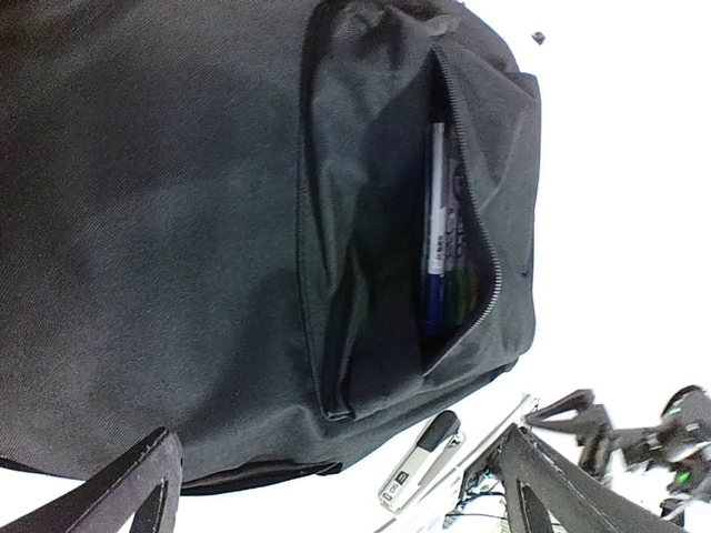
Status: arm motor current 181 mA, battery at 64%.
(1) Need the camera-distance difference: the spot at pixel (604, 422) minus the spot at pixel (492, 184). No need to be exact.
Solution: Just about 103 millimetres.
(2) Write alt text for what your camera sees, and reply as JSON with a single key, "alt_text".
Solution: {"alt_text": "A dark fabric bag with a partly open zipped pocket holding pens or markers, lying on a white surface."}
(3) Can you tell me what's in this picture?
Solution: The picture shows a dark fabric bag on a white surface, with pens or markers visible through an open zipped pocket and some dark mechanical parts near the bottom edge.
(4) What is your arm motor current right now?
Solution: My arm motor current is 181 mA.
(5) I need to know: is the zipper at (492, 278) over 80 millimetres from the camera? Answer yes or no.
Solution: Yes.
